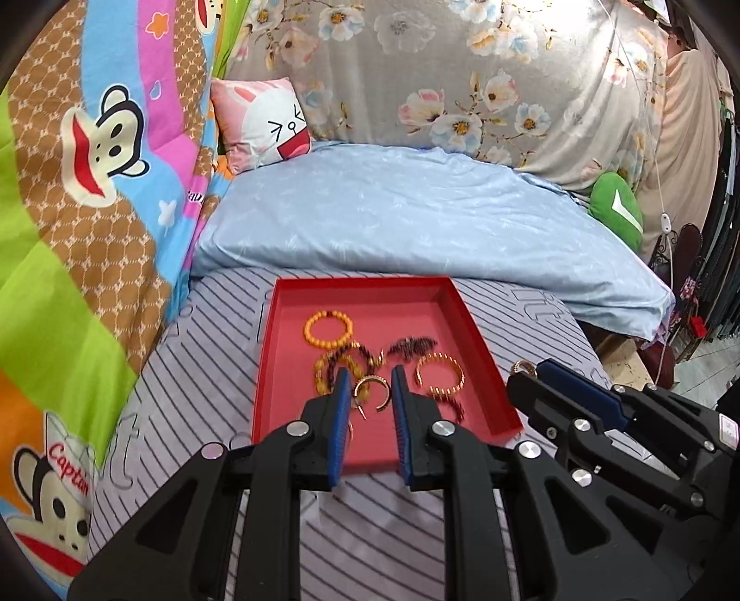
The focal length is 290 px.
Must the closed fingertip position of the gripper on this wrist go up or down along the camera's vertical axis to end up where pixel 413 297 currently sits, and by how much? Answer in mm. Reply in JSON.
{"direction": "up", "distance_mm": 40}

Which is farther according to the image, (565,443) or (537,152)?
(537,152)

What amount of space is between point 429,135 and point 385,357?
3.419 ft

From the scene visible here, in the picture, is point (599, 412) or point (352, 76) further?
point (352, 76)

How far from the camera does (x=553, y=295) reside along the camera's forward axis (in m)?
0.498

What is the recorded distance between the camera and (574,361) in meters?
0.344

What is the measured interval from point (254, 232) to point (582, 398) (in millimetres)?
519

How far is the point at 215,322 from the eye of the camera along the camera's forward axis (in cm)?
36.0

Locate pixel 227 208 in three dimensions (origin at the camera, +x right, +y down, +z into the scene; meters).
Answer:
(-0.316, -0.206, 0.556)

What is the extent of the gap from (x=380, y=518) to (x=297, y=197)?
0.625 m

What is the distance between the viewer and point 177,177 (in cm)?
39.2

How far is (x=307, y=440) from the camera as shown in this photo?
0.243 feet

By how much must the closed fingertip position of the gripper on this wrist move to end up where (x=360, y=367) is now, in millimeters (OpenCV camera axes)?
(-9, 43, 194)

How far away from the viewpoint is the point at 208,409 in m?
0.261

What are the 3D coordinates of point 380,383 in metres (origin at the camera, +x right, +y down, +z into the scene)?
(0.012, 0.093, 0.311)

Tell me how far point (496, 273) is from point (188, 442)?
527 mm

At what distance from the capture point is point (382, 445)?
255 millimetres

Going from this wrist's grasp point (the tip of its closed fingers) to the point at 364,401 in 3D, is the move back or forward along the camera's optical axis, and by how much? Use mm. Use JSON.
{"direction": "forward", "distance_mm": 161}

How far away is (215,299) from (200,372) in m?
0.141

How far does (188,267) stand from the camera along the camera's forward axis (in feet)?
1.474

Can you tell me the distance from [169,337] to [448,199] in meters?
0.691

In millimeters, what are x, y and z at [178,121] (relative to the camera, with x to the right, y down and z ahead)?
(-394, -370, 399)

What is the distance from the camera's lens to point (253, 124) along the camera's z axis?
0.704 m

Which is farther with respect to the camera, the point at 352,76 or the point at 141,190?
the point at 352,76

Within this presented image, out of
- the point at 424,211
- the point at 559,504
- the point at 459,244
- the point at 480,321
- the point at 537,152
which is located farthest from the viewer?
the point at 537,152

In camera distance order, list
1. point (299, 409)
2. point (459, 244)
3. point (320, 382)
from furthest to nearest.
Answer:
point (459, 244) → point (320, 382) → point (299, 409)

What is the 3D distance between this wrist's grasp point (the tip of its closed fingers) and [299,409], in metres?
0.181
